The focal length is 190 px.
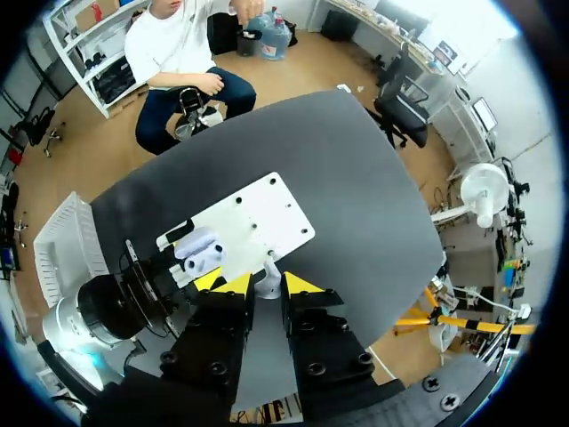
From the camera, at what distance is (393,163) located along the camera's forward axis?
1.510 feet

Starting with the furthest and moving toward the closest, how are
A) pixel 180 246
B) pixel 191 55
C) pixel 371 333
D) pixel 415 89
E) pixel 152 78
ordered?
pixel 415 89 > pixel 191 55 > pixel 152 78 > pixel 371 333 > pixel 180 246

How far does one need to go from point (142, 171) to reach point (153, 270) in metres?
0.31

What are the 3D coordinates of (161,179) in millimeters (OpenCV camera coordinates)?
(-257, -64, 372)

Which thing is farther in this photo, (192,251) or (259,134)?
(259,134)

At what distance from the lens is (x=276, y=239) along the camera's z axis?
1.202ft

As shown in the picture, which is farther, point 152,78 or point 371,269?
point 152,78

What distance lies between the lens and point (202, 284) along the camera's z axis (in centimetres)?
18.1

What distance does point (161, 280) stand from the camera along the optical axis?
12.76 inches

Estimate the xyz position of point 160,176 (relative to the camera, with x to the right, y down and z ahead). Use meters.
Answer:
(-0.261, -0.071, 0.373)

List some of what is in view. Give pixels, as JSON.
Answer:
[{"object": "small pale earbud", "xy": [267, 280]}]

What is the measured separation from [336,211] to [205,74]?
797mm

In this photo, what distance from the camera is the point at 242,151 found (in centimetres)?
40.8

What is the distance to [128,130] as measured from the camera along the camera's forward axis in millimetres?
1165

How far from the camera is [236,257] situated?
34.9 centimetres

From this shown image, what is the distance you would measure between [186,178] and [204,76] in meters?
0.60

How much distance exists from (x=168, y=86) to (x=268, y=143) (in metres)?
0.66

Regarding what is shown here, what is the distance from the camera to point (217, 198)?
37.8 centimetres
